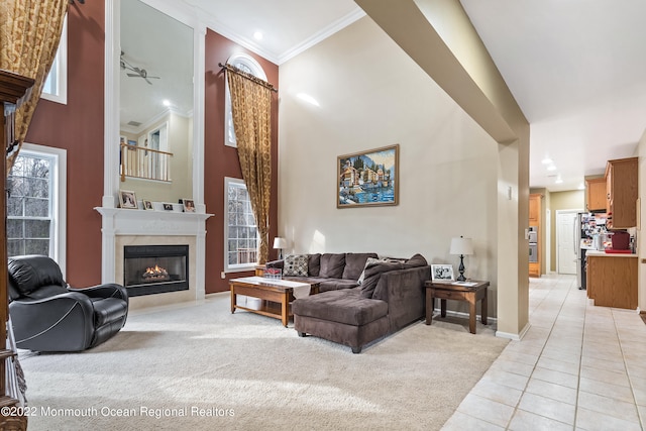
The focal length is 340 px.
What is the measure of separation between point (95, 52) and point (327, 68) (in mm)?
3772

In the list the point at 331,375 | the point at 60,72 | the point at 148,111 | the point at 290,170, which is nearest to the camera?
the point at 331,375

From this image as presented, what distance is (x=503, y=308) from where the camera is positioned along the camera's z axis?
12.6 feet

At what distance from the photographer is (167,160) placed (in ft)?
18.9

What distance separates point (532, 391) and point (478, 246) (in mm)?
2305

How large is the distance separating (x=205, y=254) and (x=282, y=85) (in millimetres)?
3981

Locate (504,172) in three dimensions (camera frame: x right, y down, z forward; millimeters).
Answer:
(2053, -492, 3863)

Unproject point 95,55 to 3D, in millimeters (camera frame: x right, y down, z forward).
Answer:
(-3212, -2265, 4812)

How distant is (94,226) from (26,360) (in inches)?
83.7

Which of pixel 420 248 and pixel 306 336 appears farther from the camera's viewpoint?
pixel 420 248

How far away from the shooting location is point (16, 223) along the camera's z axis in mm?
4215

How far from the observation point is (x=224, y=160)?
20.9 ft

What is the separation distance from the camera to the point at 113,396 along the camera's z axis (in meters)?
2.38

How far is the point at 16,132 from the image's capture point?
3.88m

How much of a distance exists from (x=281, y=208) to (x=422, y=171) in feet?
10.6

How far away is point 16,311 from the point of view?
3.11 m

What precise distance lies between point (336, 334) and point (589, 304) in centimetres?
498

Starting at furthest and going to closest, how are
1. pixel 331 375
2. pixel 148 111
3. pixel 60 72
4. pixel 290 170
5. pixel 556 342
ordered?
pixel 290 170
pixel 148 111
pixel 60 72
pixel 556 342
pixel 331 375

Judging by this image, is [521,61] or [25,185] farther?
[25,185]

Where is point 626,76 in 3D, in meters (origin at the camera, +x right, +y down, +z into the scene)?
(2.71, -1.25, 3.05)

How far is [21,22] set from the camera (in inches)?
154

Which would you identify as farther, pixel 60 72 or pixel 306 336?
pixel 60 72

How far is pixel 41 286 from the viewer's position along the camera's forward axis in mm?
3539
